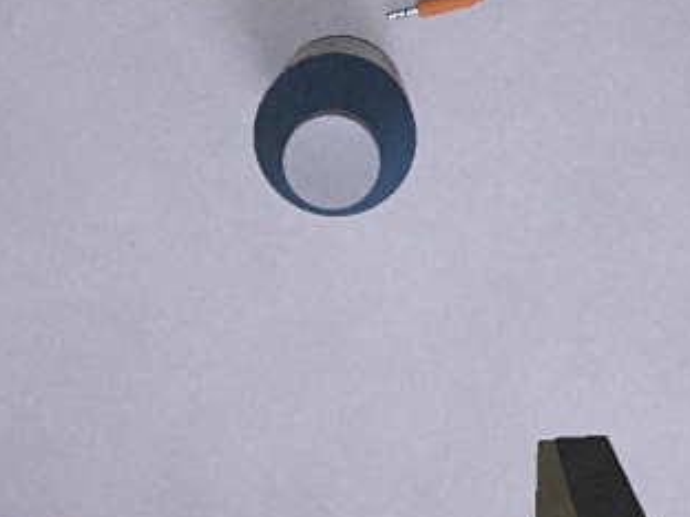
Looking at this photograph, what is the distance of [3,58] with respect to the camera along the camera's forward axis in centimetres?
40.2

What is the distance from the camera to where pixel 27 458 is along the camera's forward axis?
1.530 ft

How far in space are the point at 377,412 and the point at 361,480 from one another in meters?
0.040

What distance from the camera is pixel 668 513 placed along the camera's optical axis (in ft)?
1.547

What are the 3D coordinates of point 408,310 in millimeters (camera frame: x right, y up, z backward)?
(31, -25, -437)

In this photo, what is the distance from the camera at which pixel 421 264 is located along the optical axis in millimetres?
429

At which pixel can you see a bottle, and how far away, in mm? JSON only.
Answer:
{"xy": [332, 135], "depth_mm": 276}

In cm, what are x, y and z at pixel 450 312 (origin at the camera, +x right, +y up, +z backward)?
(5.2, -2.6, -43.7)

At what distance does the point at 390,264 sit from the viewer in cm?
43.0

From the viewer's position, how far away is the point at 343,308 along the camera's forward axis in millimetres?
437

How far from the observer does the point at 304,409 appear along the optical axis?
0.455 m

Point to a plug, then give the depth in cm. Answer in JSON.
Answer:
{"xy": [441, 3], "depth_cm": 38.2}

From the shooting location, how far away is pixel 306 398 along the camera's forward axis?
453 mm
